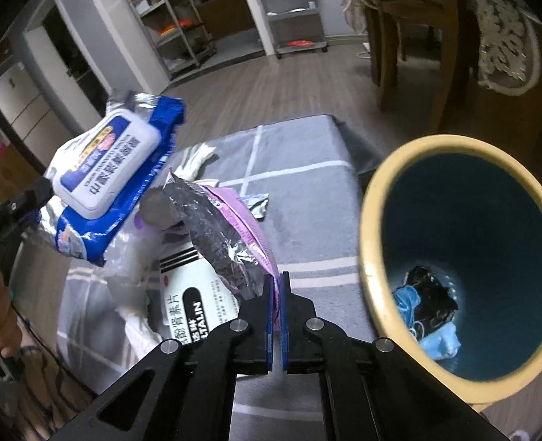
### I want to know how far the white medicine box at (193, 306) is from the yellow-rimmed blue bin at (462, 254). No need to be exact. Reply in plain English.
The Euclidean distance from the white medicine box at (193, 306) to the yellow-rimmed blue bin at (462, 254) measures 16 inches.

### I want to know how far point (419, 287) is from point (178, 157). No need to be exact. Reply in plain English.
The Euclidean distance from point (419, 287) to point (178, 157) measures 18 inches.

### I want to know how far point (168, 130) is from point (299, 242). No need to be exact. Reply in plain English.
The Euclidean distance from point (168, 130) to point (299, 242) measures 6 inches.

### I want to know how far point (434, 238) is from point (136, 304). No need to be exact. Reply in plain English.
The Euclidean distance from point (434, 238) to point (136, 304) measures 17 inches.

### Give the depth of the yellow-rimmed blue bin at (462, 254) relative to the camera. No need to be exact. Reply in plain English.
By my estimate, the yellow-rimmed blue bin at (462, 254) is 10 inches from the camera.

